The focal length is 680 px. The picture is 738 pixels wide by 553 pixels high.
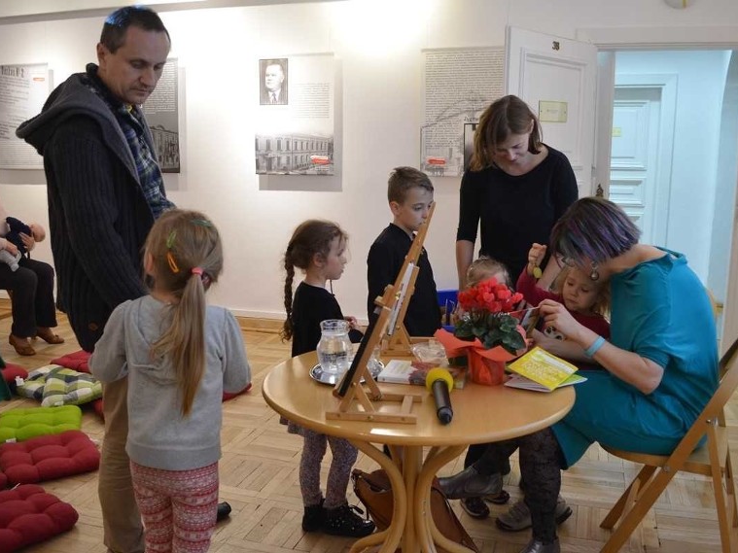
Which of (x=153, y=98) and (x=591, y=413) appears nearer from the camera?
(x=591, y=413)

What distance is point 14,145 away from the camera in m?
5.59

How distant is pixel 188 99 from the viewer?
5009 mm

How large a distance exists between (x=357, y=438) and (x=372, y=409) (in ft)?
0.30

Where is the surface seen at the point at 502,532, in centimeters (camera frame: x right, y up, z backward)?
(44, -85, -223)

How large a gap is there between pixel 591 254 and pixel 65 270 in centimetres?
134

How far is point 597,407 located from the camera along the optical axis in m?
1.81

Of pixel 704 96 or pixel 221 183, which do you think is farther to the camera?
pixel 704 96

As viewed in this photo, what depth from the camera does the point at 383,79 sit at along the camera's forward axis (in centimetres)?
458

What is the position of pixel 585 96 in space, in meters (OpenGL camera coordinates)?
(1.33, 1.10, -4.11)

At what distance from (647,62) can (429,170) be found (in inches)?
131

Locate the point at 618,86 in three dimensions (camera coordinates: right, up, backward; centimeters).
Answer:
(247, 187, -664)

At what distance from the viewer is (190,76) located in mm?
4974

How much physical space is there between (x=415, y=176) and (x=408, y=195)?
89 millimetres

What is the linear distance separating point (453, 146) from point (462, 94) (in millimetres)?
335

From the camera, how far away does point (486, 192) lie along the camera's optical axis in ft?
8.31

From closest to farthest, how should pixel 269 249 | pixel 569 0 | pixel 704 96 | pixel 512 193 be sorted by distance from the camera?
1. pixel 512 193
2. pixel 569 0
3. pixel 269 249
4. pixel 704 96

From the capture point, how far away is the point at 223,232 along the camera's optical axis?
5122 millimetres

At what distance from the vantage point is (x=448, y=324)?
12.8ft

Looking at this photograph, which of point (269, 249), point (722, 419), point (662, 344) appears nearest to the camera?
point (662, 344)

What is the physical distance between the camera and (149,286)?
1.78m

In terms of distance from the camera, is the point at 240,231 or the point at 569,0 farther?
the point at 240,231

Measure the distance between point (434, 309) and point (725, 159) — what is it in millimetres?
4908
